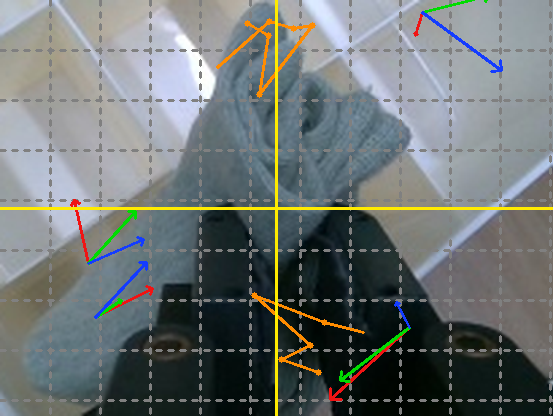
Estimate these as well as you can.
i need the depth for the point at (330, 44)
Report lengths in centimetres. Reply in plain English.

In camera coordinates, the point at (330, 44) has a depth of 18.6 cm.

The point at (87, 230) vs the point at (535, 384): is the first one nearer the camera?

nope

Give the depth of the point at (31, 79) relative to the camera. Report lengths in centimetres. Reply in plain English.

In this image, the depth of the point at (31, 79) is roughly 19.3 cm.

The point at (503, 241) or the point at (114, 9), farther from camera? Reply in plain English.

For the point at (503, 241) versus the point at (114, 9), the deeper object is the point at (503, 241).

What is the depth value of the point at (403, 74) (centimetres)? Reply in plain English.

The point at (403, 74) is at a depth of 24.0 cm.

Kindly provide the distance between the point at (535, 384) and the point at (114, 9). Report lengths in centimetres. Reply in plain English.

The distance from the point at (535, 384) to the point at (114, 9) is 17.3 cm.

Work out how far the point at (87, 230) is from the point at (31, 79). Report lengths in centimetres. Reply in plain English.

The point at (87, 230) and the point at (31, 79) sit about 5.5 cm from each other.

